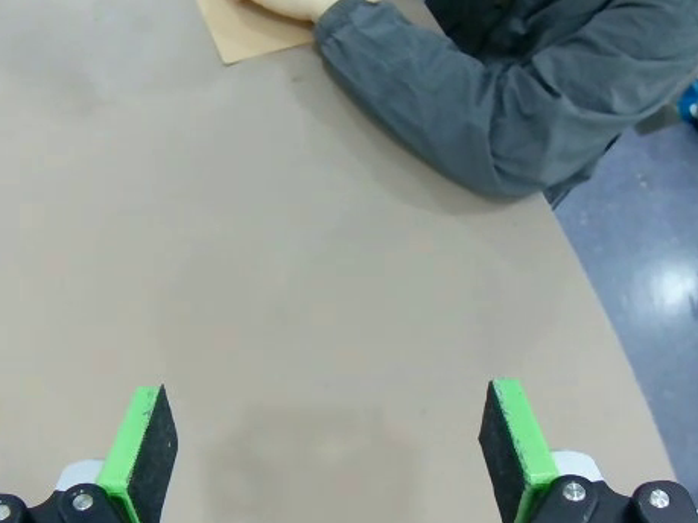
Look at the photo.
depth to pixel (133, 17) - 55.9 cm
direct distance pixel (675, 177)–pixel (330, 231) - 172.1 cm
nearest pick (pixel (330, 231), pixel (675, 177)) - pixel (330, 231)
pixel (586, 227) depth - 159.2 cm
distance from camera to pixel (301, 2) - 53.7 cm
camera depth of pixel (336, 120) - 53.9 cm
pixel (169, 37) observed depth - 55.3 cm
